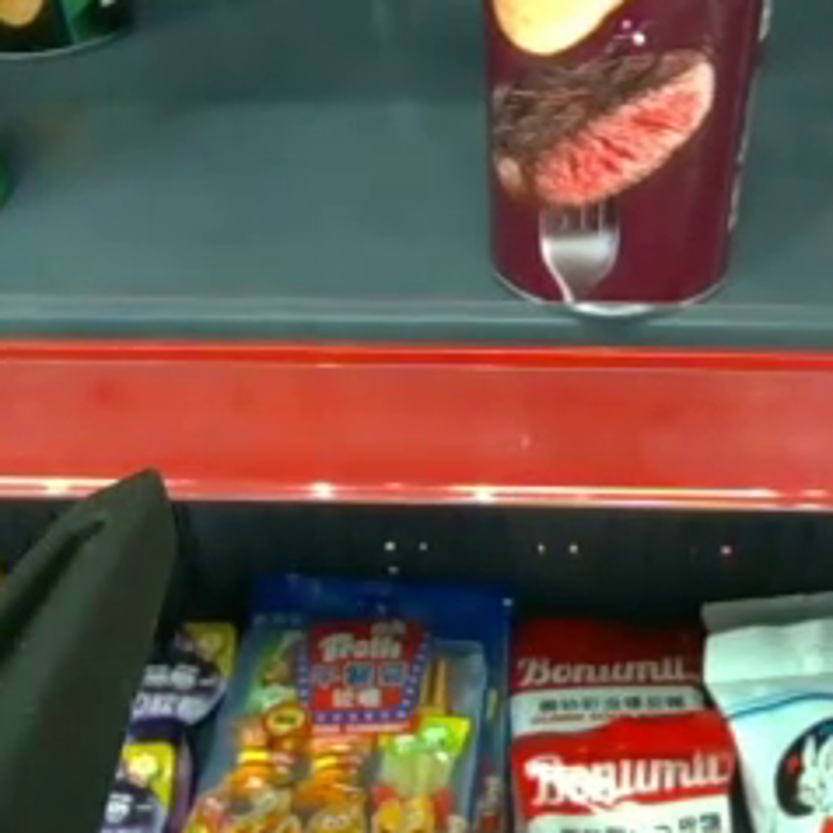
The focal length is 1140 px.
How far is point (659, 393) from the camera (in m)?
0.278
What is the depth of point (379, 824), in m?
0.618
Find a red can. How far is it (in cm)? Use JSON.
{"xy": [628, 1], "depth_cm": 23.4}
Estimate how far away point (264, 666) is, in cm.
69.5
